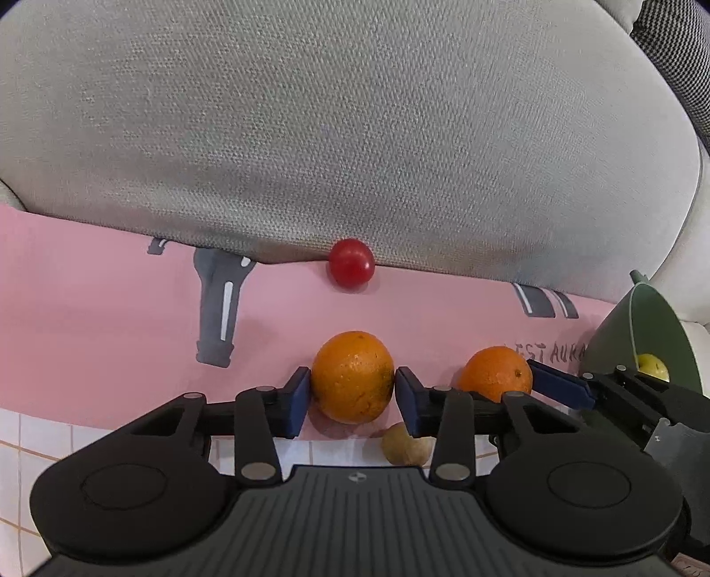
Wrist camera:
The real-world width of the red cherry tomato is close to 1.2 inches.
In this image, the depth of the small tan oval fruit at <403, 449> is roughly 6.1 inches.
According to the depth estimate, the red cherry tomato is 8.6 inches from the camera.
